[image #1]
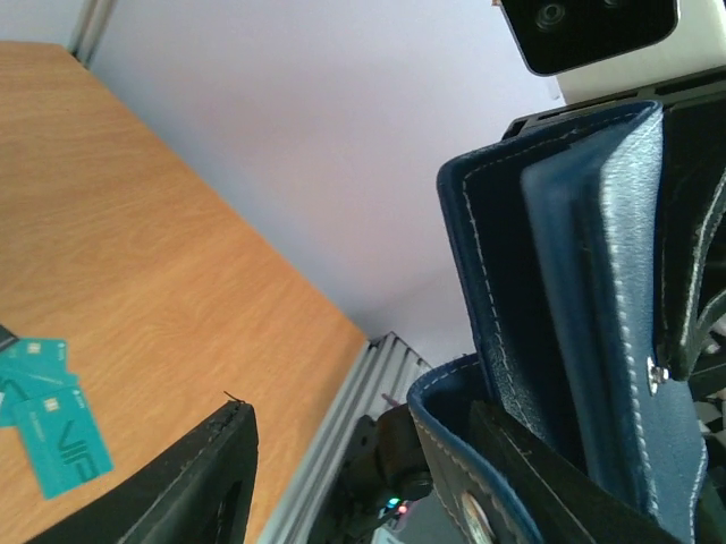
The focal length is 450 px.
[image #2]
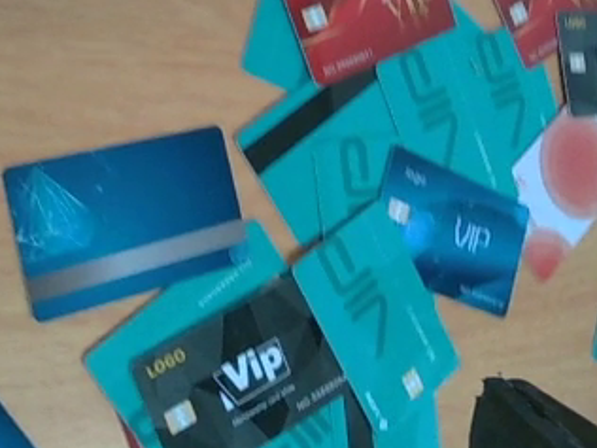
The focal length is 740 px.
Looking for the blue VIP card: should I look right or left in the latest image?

left

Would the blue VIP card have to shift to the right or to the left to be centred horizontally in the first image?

right

